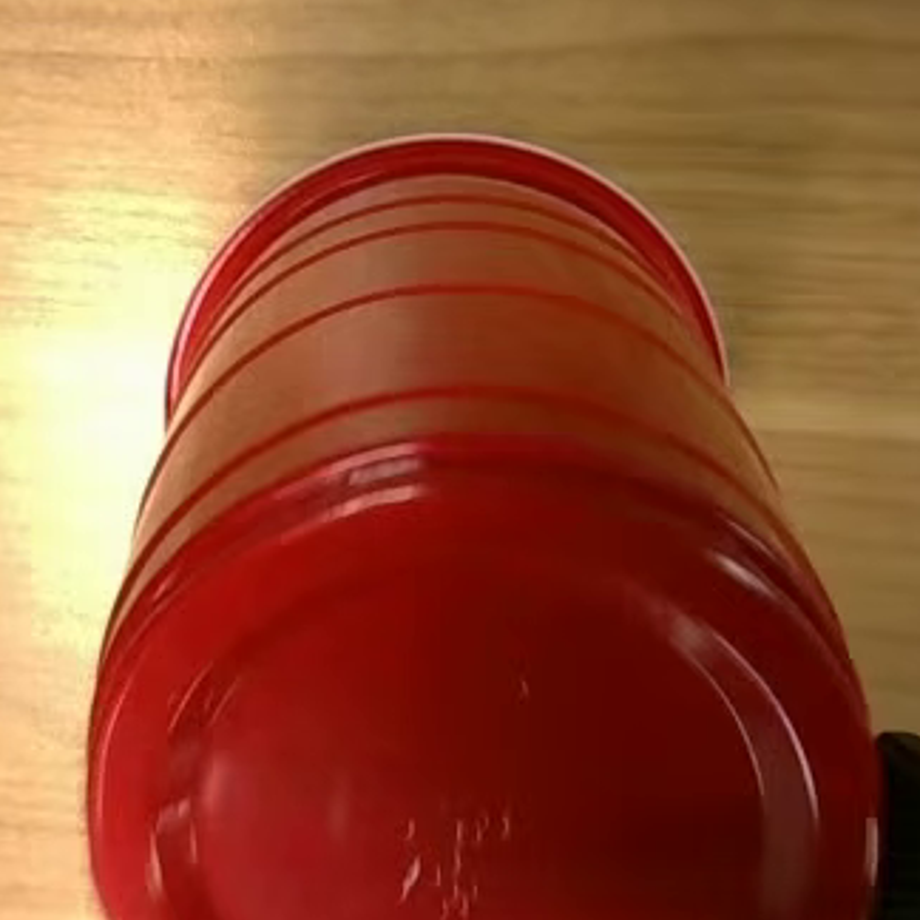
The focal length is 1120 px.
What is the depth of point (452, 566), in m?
0.075
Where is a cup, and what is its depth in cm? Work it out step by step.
Location: (484, 773)
Edges: (112, 623), (836, 623)
Size in pixels = 836 - 112 = 724 px
True size: about 5.2 cm
Depth = focal length * true size / size in pixels = 1120 * 5.2 / 724 = 8.0 cm
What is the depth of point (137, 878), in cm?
8.6
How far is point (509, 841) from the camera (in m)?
0.081
